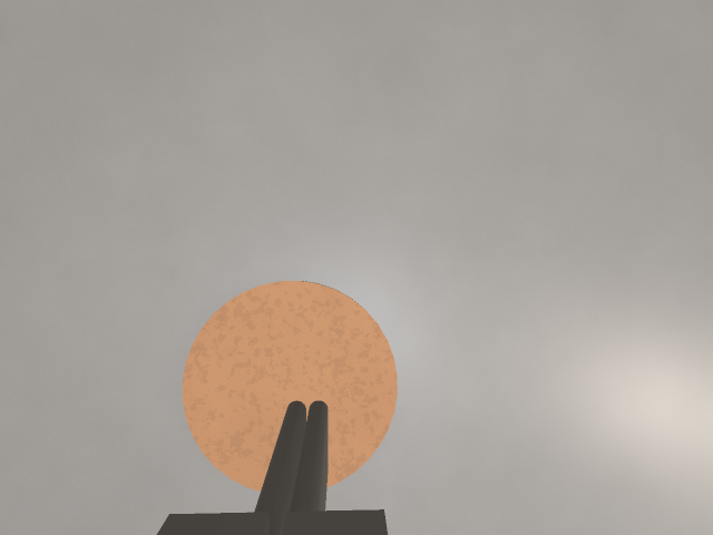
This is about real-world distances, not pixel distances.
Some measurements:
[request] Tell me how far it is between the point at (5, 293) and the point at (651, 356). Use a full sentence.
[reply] The point at (5, 293) and the point at (651, 356) sit about 282 mm from each other.
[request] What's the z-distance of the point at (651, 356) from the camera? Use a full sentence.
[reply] The range from the camera to the point at (651, 356) is 174 mm.
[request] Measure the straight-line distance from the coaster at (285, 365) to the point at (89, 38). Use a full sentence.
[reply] The coaster at (285, 365) and the point at (89, 38) sit about 160 mm from each other.
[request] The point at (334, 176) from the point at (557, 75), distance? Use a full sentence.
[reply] A string stretched from the point at (334, 176) to the point at (557, 75) would measure 112 mm.
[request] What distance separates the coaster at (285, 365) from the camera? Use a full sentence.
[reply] Relative to the camera, the coaster at (285, 365) sits at a depth of 159 mm.
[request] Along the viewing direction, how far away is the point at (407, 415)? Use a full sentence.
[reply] Relative to the camera, the point at (407, 415) sits at a depth of 166 mm.
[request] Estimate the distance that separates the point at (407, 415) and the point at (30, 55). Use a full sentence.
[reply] The estimated distance from the point at (30, 55) to the point at (407, 415) is 220 mm.
